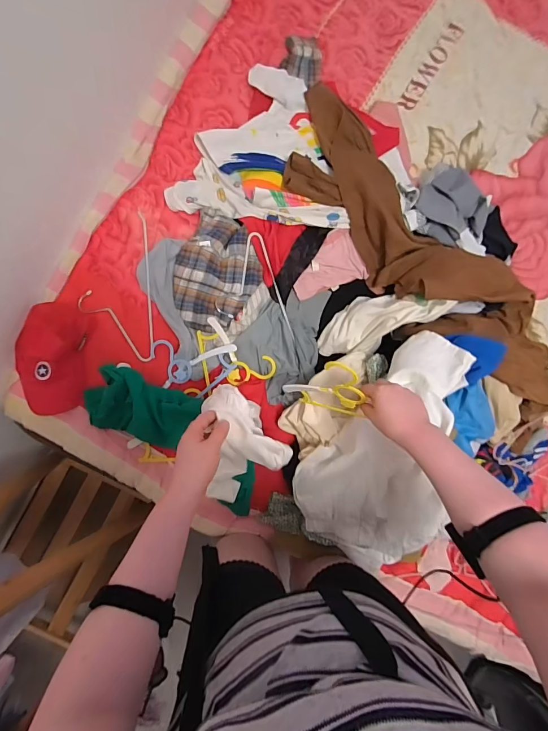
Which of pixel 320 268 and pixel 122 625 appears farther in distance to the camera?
pixel 320 268

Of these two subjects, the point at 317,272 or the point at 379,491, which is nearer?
the point at 379,491

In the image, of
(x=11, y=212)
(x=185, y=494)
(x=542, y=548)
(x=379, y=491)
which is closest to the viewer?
(x=542, y=548)

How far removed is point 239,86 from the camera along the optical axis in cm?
91.7

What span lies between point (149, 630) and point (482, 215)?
99.0cm

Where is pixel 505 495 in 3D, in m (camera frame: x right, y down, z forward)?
(0.261, 0.147, 0.421)

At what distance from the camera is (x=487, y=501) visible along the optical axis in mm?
418

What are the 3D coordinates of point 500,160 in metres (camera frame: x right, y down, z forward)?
(0.597, -0.540, 0.982)

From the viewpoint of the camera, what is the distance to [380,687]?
27.0 cm

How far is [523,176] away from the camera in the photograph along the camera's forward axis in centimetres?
98.1

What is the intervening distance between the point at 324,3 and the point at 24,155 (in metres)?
0.82

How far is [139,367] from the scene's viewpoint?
0.87 meters

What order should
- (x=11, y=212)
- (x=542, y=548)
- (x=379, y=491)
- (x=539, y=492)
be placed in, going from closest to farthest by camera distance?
(x=542, y=548)
(x=379, y=491)
(x=11, y=212)
(x=539, y=492)

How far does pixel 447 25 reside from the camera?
3.237 ft

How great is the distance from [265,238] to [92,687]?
801 mm

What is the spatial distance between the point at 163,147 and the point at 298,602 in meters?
0.97

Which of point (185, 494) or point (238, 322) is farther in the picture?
point (238, 322)

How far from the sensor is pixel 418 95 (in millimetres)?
969

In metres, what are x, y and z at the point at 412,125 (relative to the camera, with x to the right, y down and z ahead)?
(0.353, -0.614, 0.952)

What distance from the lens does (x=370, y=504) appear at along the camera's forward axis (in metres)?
0.71

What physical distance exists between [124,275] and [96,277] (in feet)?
0.20

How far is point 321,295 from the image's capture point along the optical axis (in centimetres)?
89.1

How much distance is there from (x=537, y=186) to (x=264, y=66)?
760 millimetres
